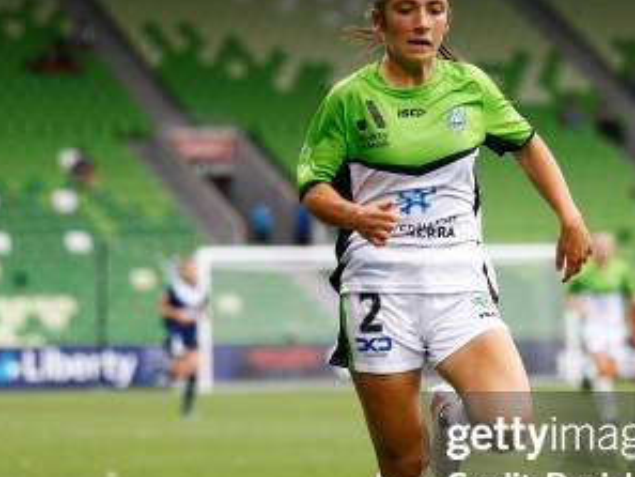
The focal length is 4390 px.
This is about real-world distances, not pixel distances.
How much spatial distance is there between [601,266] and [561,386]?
2806cm

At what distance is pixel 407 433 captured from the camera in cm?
1716

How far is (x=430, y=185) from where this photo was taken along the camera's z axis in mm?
16991

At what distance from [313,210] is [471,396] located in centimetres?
94

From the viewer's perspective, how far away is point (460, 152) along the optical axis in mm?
17025

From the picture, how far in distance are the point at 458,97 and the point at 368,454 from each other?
85.7ft

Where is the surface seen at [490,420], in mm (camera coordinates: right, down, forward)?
(657, 689, 16618)

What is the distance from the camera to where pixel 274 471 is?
38658mm

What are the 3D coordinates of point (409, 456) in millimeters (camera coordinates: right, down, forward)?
(362, 859, 17255)

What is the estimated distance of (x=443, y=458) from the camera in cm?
3329

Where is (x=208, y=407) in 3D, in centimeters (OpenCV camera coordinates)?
(-165, 255, 6621)

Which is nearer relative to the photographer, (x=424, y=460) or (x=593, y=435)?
(x=424, y=460)

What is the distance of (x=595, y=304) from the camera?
5088cm

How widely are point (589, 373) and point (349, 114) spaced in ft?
113

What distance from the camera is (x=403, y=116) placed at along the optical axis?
16917mm

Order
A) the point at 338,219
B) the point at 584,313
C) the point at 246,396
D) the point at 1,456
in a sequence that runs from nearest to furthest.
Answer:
the point at 338,219 < the point at 1,456 < the point at 584,313 < the point at 246,396

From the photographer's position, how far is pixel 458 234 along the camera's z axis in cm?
1708

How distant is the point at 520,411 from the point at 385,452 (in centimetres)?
77

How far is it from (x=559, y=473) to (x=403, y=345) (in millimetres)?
16627

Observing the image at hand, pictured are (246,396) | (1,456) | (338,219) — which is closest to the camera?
(338,219)

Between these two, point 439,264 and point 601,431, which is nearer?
point 439,264

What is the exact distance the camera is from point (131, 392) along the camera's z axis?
79267mm

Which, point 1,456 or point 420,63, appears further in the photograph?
point 1,456
